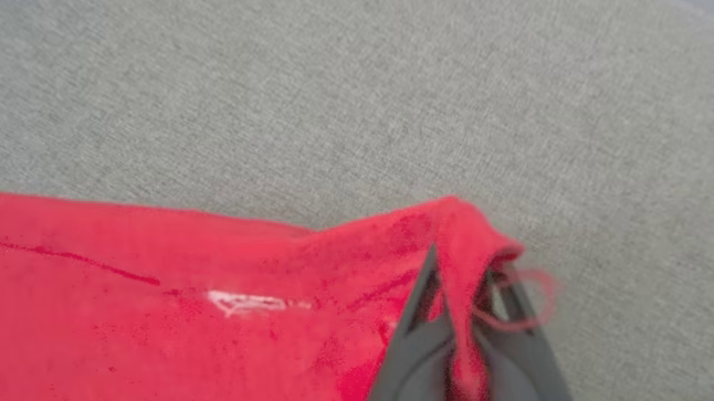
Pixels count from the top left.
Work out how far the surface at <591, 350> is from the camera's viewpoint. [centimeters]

20.9 cm

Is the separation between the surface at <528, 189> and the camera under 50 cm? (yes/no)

Yes

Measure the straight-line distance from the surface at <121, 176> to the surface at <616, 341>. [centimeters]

22.5 cm

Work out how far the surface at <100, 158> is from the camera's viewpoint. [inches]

10.3 in

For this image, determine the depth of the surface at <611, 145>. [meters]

0.237 m

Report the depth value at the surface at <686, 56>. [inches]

9.9 in

